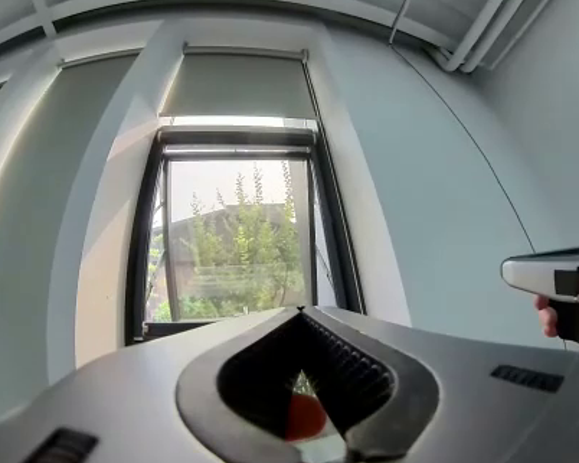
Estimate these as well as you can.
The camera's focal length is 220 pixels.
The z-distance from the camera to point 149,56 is 64 centimetres.
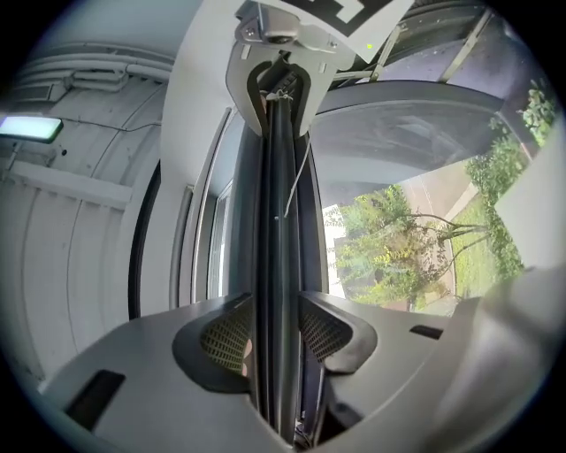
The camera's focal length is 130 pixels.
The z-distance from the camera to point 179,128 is 35 centimetres.
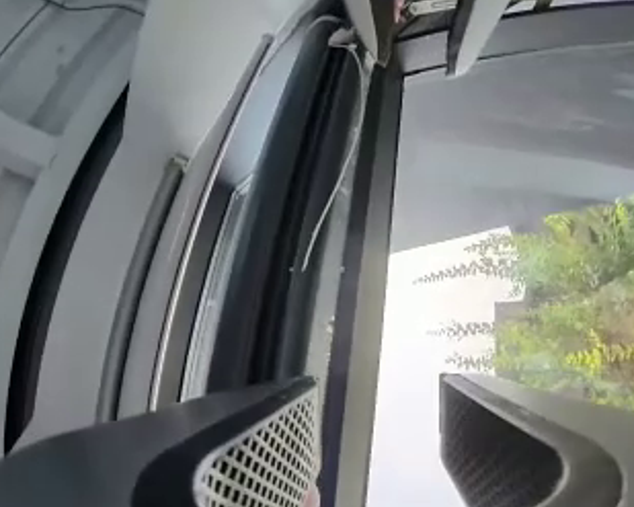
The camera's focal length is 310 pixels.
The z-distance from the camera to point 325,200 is 27 centimetres.
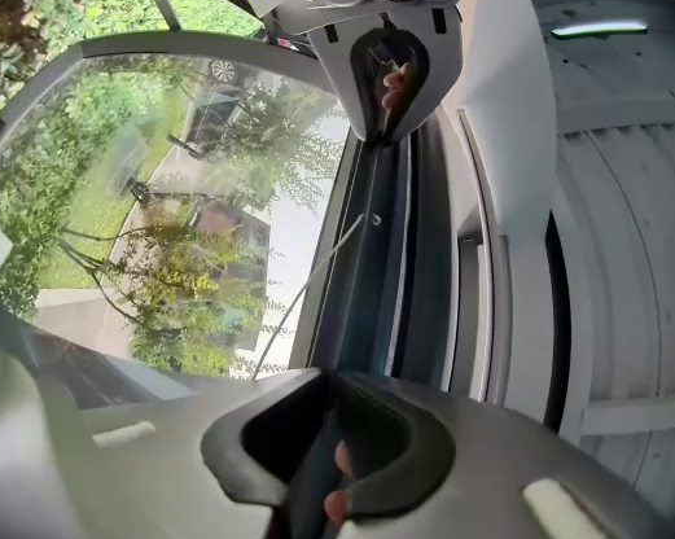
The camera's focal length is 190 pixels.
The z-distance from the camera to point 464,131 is 31 centimetres.
